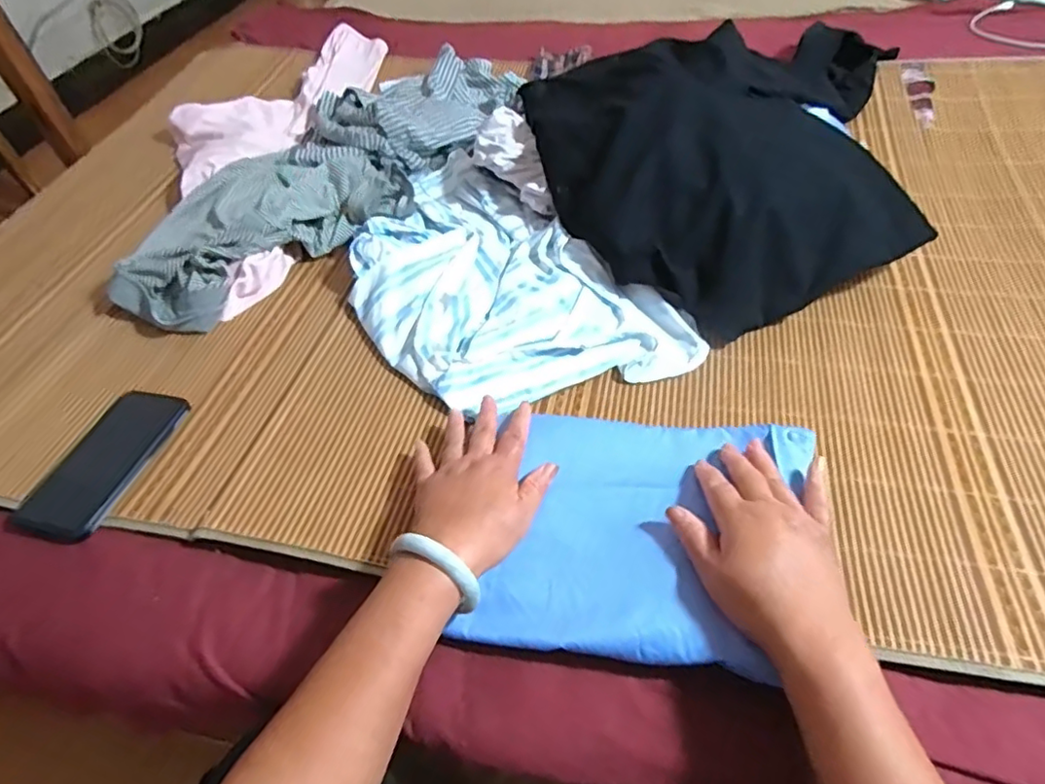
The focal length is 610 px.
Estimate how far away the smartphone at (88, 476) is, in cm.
58.8
